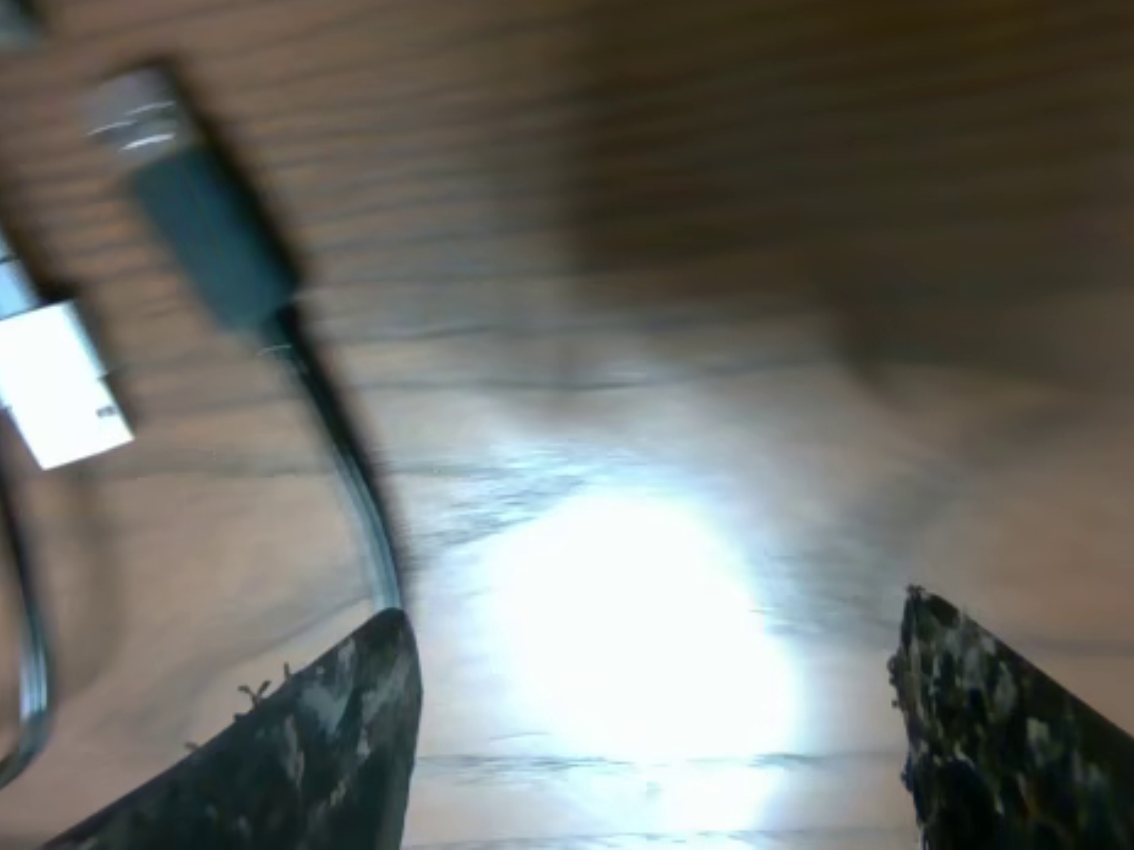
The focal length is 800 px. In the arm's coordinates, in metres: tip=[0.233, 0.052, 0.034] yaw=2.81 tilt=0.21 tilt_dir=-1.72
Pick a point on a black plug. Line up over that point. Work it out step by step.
Black plug: pixel (194, 177)
Where the gripper would land: (650, 544)
Error right in the image ≈ -0.071 m
Error up in the image ≈ 0.062 m
Image right, in the arm's axes = (cos(yaw), sin(yaw)) = (cos(2.81), sin(2.81)) = (-0.946, 0.326)
Image up, in the arm's axes = (-sin(yaw), cos(yaw)) = (-0.326, -0.946)
Move = error right × image right + error up × image up = -0.071 × (-0.946, 0.326) + 0.062 × (-0.326, -0.946) = (0.047, -0.082) m
Goal = tip + move = (0.233, 0.052) + (0.047, -0.082) = (0.280, -0.030) m
Length of the move = √(0.047² + (-0.082)²) = 0.095 m
Lined up to begin with (within 0.02 m)? 0.095 ≥ 0.02, so no
